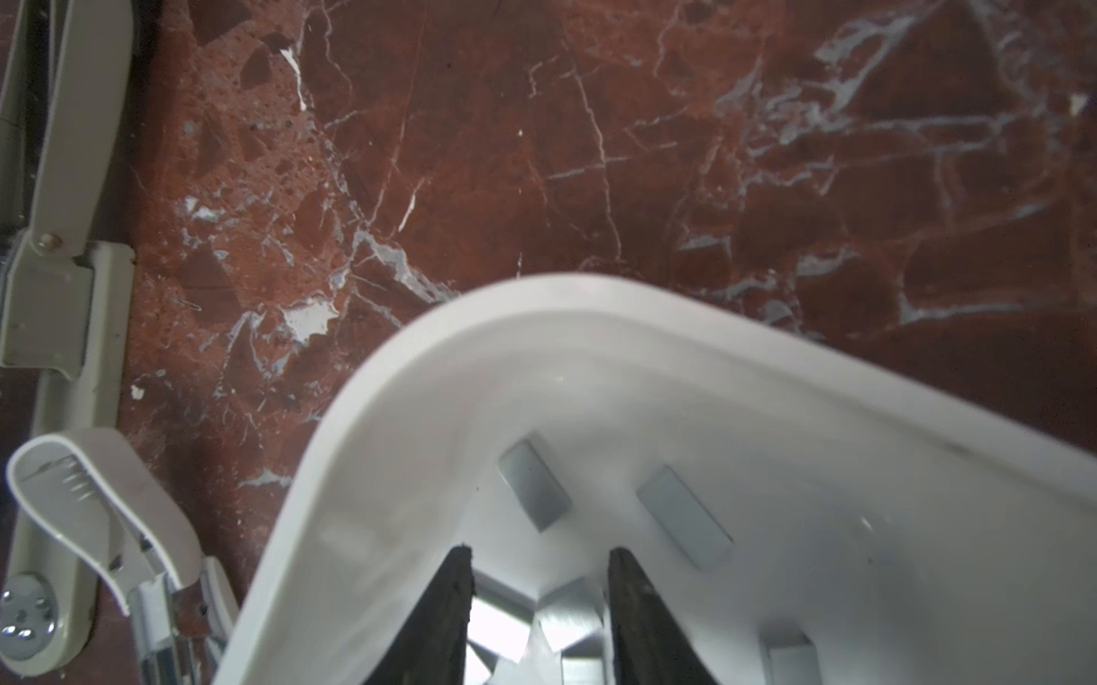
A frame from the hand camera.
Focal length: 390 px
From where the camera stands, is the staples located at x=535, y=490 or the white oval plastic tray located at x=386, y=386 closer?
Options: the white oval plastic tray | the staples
the white oval plastic tray

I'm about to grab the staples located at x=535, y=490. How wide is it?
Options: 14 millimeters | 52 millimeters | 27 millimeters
14 millimeters

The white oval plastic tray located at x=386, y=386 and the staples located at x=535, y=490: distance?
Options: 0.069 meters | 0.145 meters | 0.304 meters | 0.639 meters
0.069 meters

